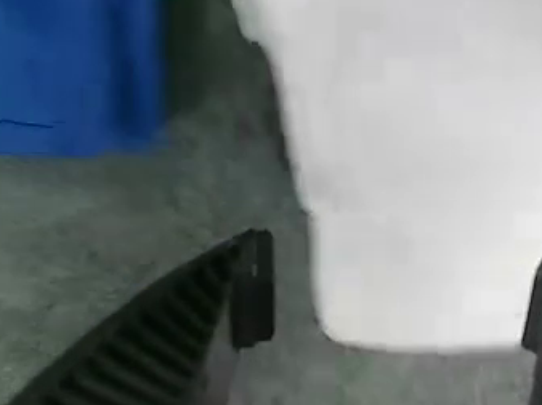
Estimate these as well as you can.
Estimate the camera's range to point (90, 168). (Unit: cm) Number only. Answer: 22.2
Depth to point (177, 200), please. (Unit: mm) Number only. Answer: 225
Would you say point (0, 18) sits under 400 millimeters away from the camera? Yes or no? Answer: Yes.
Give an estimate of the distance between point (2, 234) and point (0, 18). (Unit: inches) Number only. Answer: 2.6
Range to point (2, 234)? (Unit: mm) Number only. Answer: 225
